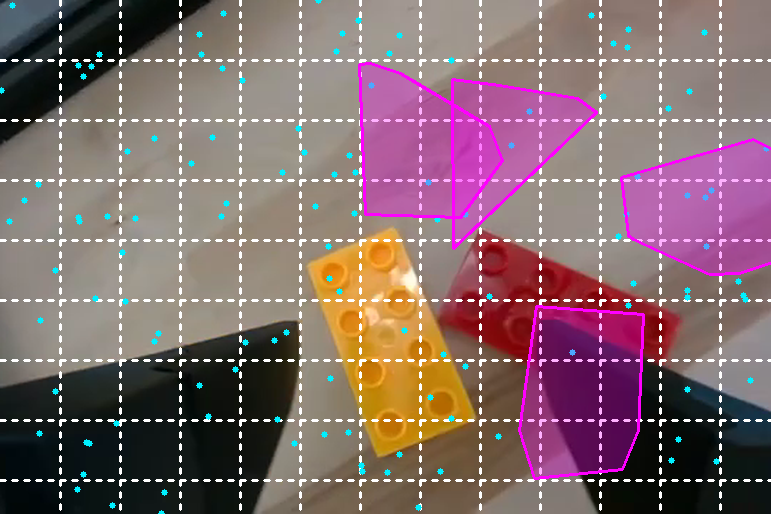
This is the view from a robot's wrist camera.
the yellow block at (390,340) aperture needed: 32 millimeters
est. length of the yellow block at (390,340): 66 millimeters
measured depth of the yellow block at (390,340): 144 millimeters
